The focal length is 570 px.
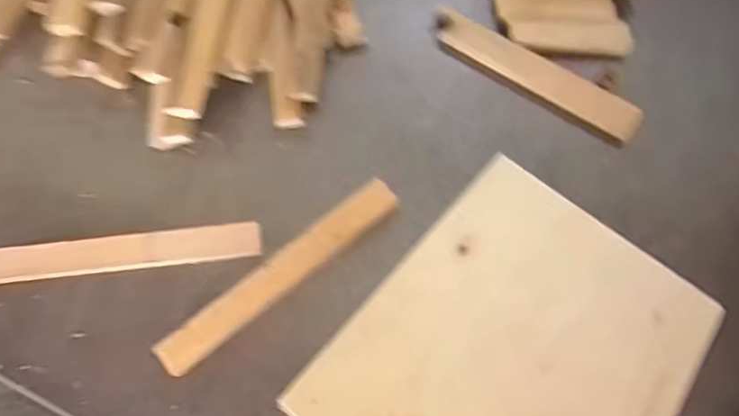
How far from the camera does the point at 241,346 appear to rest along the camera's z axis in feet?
1.956

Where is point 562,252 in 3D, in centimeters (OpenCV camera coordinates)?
(20.0, 4.6, 58.1)

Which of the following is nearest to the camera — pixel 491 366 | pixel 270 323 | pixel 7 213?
pixel 491 366

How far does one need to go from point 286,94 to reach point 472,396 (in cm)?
40.7

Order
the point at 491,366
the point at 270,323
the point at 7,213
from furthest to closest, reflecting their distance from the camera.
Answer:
the point at 7,213, the point at 270,323, the point at 491,366

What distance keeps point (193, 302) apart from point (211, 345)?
62mm

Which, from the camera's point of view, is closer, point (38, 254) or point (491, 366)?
point (491, 366)

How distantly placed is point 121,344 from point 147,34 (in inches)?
13.92

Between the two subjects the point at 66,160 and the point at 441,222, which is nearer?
the point at 441,222

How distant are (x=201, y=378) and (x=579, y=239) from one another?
0.415m

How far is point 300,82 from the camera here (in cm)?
70.1

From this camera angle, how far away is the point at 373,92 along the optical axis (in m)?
0.700

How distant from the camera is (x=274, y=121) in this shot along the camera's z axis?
69.2 cm

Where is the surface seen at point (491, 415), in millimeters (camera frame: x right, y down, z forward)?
(109, 185, 510)

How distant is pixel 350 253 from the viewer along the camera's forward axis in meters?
0.612

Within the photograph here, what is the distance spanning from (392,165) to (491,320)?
22.4 centimetres

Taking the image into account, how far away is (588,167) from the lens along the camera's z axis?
25.68 inches

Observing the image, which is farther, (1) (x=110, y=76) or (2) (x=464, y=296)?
(1) (x=110, y=76)

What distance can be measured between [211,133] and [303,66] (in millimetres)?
137

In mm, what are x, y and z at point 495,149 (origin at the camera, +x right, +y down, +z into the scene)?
(149, -69, 665)

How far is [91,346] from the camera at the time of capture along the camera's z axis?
62.4 centimetres

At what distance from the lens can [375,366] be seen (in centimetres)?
51.5

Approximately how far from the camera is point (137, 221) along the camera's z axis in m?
0.650
